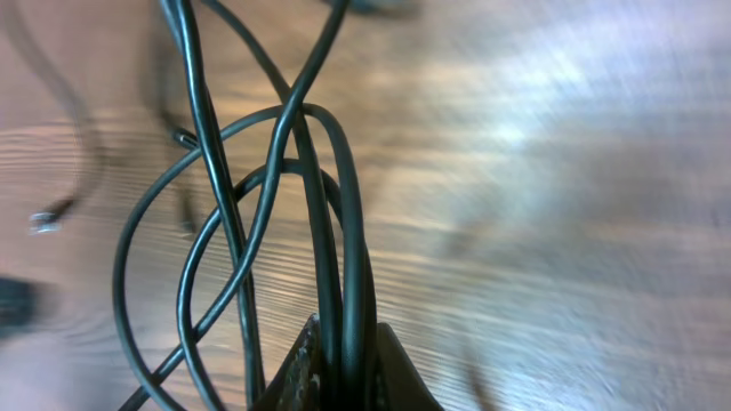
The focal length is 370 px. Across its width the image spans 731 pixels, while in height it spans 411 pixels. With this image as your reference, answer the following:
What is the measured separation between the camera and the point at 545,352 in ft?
0.48

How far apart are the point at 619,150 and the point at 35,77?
1.390 ft

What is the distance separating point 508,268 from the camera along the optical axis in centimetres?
14.9

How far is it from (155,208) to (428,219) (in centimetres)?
19.8

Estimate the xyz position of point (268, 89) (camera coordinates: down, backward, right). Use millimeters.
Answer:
(-60, -195, -49)

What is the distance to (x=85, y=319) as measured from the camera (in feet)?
1.10

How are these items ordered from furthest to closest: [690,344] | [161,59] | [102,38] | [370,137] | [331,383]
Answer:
1. [102,38]
2. [161,59]
3. [370,137]
4. [690,344]
5. [331,383]

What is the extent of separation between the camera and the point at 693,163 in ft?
0.39

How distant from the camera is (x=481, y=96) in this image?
0.14 m

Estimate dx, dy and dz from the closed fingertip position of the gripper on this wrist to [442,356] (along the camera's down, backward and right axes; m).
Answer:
(0.035, -0.074, 0.037)

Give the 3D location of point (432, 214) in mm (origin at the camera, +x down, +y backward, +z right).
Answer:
(5, -162, 30)

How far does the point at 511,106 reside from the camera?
14.1 cm

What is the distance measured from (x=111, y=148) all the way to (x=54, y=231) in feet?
0.44

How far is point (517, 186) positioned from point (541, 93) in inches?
1.39

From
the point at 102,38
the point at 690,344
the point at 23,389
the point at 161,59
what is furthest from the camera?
the point at 23,389

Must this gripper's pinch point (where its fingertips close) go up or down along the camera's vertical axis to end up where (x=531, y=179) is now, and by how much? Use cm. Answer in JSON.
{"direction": "up", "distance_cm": 4.4}

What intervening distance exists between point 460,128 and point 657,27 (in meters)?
0.07

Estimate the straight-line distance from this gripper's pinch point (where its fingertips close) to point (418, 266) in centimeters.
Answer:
7.8

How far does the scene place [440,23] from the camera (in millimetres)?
149

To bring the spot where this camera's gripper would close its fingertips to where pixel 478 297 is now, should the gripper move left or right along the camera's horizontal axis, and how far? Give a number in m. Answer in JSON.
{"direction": "right", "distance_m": 0.049}

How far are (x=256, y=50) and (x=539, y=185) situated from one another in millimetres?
150

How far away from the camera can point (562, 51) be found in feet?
0.43

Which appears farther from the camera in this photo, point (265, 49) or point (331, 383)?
point (265, 49)

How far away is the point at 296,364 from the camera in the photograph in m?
0.07

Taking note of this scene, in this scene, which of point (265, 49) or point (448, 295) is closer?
point (448, 295)

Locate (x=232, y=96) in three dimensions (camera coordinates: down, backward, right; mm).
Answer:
(-61, -209, -73)

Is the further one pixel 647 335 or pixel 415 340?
pixel 415 340
